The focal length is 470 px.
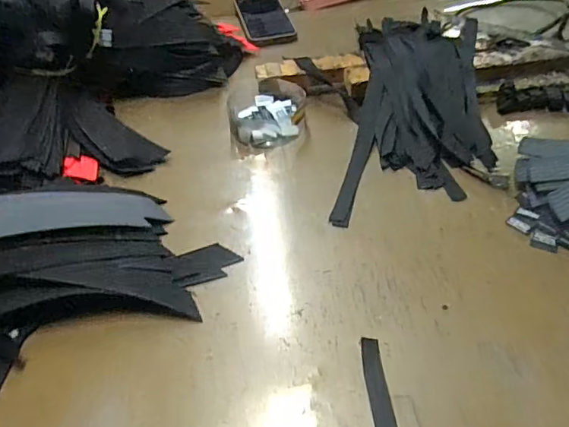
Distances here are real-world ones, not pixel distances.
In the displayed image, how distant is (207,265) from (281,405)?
0.154 m

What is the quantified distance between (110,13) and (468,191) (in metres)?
0.489

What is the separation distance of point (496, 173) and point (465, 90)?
12.9cm

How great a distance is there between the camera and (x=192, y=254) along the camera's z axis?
0.471 m

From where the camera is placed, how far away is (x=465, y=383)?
372 millimetres

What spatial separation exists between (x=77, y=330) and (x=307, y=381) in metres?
0.208

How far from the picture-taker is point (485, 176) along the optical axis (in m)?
0.530

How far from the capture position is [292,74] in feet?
2.063

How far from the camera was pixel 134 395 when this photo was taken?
379mm

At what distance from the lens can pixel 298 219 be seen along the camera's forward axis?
50.1cm

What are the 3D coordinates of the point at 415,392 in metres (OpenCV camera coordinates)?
(0.103, 0.140, 0.371)

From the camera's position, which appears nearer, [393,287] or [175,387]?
[175,387]

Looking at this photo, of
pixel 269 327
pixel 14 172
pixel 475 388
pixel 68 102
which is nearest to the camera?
pixel 475 388

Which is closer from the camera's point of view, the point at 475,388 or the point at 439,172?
the point at 475,388

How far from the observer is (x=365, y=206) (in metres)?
0.509

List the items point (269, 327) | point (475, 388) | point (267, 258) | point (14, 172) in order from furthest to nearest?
point (14, 172)
point (267, 258)
point (269, 327)
point (475, 388)

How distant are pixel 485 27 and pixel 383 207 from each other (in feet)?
1.195

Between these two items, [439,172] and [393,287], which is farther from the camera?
[439,172]

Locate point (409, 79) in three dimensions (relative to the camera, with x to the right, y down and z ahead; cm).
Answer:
(15.4, -16.6, 58.5)

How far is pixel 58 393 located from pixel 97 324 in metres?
0.062

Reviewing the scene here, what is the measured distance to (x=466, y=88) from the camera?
0.596 m

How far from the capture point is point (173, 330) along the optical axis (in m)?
0.418

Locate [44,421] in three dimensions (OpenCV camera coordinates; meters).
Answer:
(-0.187, 0.162, 0.368)
